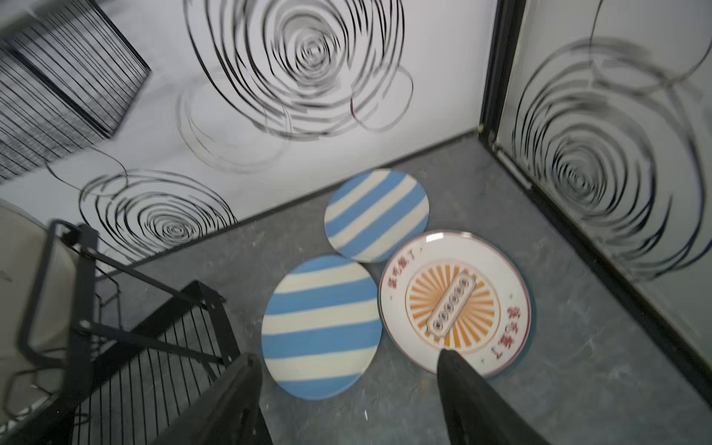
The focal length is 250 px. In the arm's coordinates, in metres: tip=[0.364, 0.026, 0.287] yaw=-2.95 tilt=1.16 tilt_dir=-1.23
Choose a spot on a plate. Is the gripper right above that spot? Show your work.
Plate: pixel (488, 334)
Spot straight below the gripper: (422, 413)
Gap right in the image ≈ 0.097 m
Gap up in the image ≈ 0.077 m
Image right, in the arm's axes = (cos(yaw), sin(yaw)) = (cos(-2.95), sin(-2.95)) = (-0.982, -0.190)
Image up, in the arm's axes = (-sin(yaw), cos(yaw)) = (0.190, -0.982)
Move = gap right × image right + gap up × image up = 0.097 × (-0.982, -0.190) + 0.077 × (0.190, -0.982) = (-0.081, -0.094) m
New position = tip + move = (0.364, 0.026) + (-0.081, -0.094) = (0.283, -0.068) m
Distance to move = √((-0.081)² + (-0.094)²) = 0.124 m
Lined up (within 0.02 m)? 0.124 ≥ 0.02, so no
